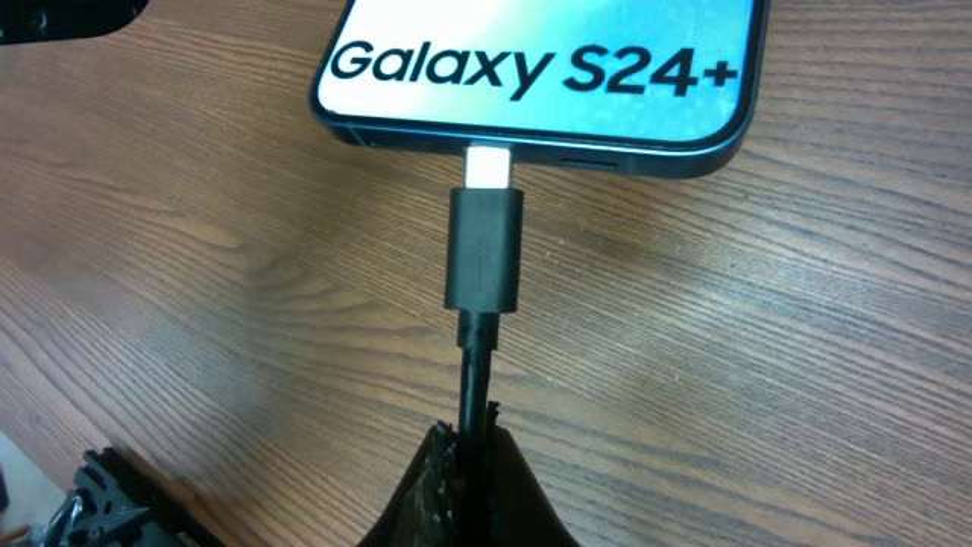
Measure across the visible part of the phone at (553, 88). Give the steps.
Physical size ≈ 8.3 cm
Edges: (312, 88), (757, 88)
Size in the image = 757 - 312 = 445 px
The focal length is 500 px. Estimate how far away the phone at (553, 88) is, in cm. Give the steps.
Depth = focal length * physical size / size in the image = 500 * 8.3 / 445 = 9.3 cm
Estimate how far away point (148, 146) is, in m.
0.461
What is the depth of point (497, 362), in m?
0.299
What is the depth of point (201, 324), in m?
0.398
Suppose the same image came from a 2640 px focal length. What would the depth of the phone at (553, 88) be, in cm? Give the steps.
Depth = focal length * physical size / size in the image = 2640 * 8.3 / 445 = 49.2 cm
